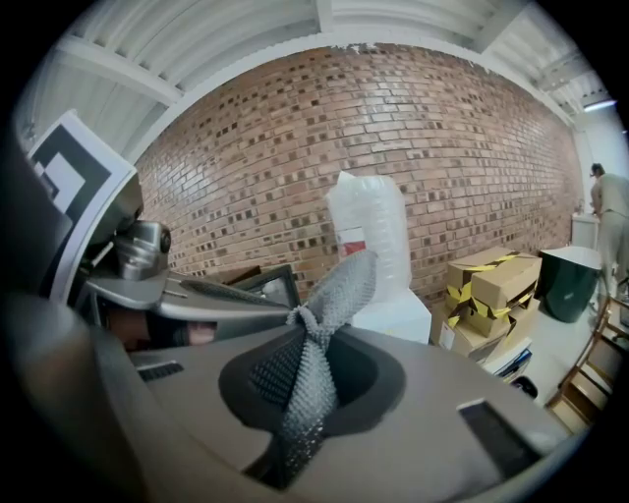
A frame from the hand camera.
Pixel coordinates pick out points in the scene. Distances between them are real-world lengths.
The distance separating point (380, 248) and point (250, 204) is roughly 0.777 m.
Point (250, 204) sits 0.847 m from the camera.
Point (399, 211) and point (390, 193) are 0.068 m apart.
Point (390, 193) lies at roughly 0.428 m from the camera.
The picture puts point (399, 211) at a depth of 0.444 m.
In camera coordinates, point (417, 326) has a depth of 0.438 m.
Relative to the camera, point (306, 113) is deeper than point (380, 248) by 0.238 m.
